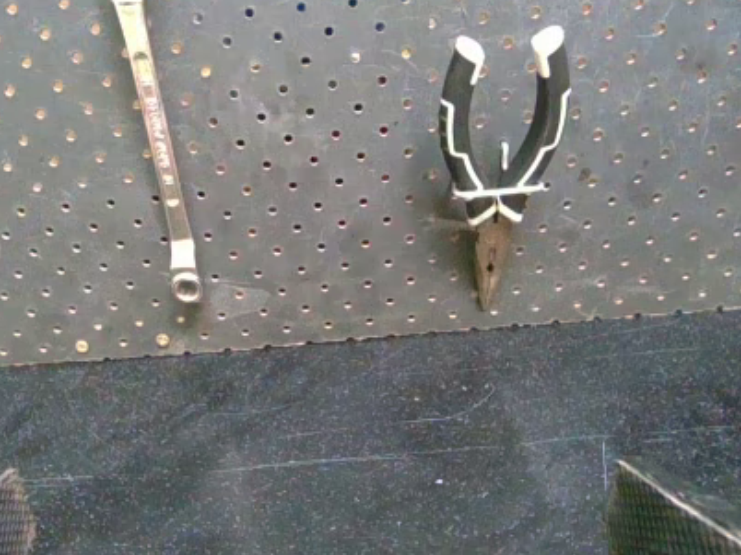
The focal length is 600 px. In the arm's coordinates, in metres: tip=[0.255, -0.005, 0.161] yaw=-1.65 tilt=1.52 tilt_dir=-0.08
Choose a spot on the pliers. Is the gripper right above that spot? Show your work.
Pliers: at (463, 144)
Spot straight below the gripper: below the picture
Error right in the picture: about 0.067 m
Error up in the picture: about 0.236 m
Picture right, in the arm's axes = (cos(yaw), sin(yaw)) = (cos(-1.65), sin(-1.65)) = (-0.079, -0.997)
Picture up, in the arm's axes = (-sin(yaw), cos(yaw)) = (0.997, -0.079)
Move = error right * picture right + error up * picture up = 0.067 * (-0.079, -0.997) + 0.236 * (0.997, -0.079) = (0.230, -0.085) m
New position = tip + move = (0.255, -0.005) + (0.230, -0.085) = (0.485, -0.090) m
Length of the move = sqrt(0.230^2 + (-0.085)^2) = 0.245 m
Lined up (within 0.02 m)? 0.245 >= 0.02, so no
